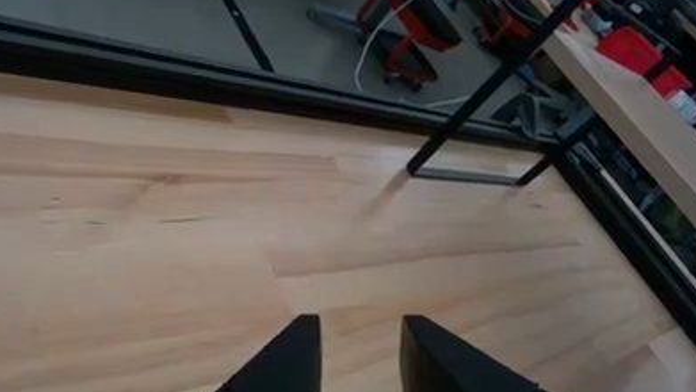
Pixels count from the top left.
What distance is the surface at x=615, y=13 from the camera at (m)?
The depth is 1.993 meters.

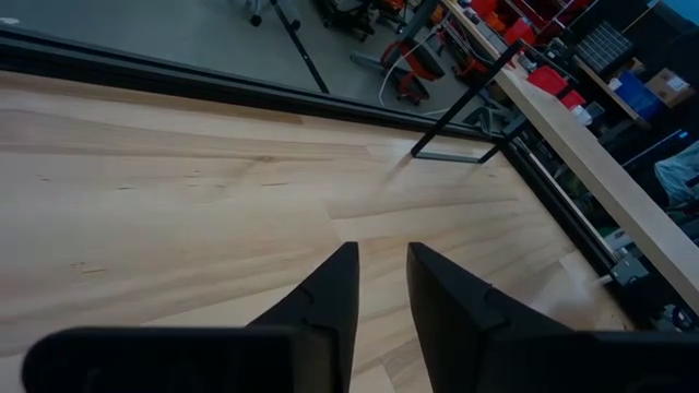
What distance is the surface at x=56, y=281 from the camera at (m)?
The depth is 0.172 meters.

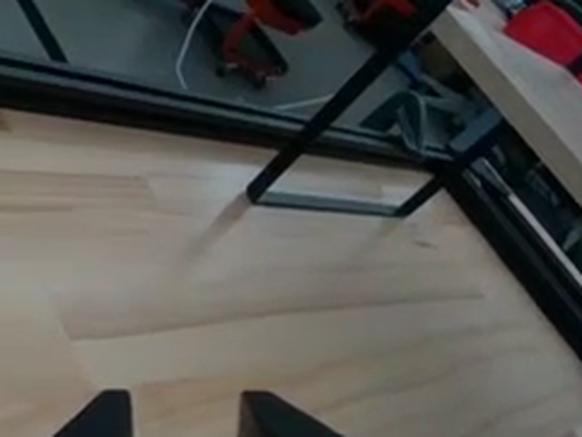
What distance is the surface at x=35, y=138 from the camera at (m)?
The depth is 0.367 meters.

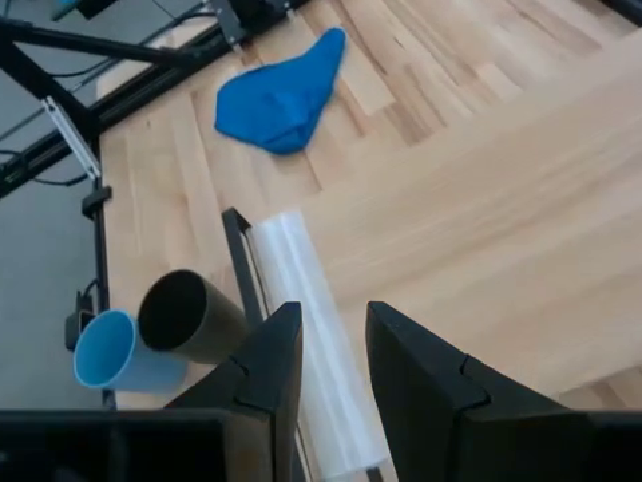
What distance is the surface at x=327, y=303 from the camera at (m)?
The depth is 0.305 meters.

